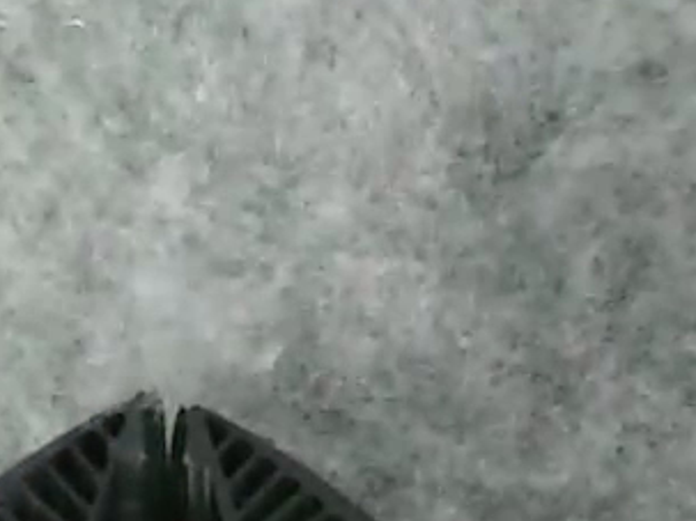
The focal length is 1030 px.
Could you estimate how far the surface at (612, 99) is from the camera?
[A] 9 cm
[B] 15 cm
B

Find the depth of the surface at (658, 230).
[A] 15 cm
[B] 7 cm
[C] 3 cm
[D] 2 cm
A

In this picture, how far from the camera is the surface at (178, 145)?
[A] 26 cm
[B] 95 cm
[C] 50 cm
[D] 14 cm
D

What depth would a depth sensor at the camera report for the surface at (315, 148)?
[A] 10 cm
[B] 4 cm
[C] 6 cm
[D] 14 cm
D

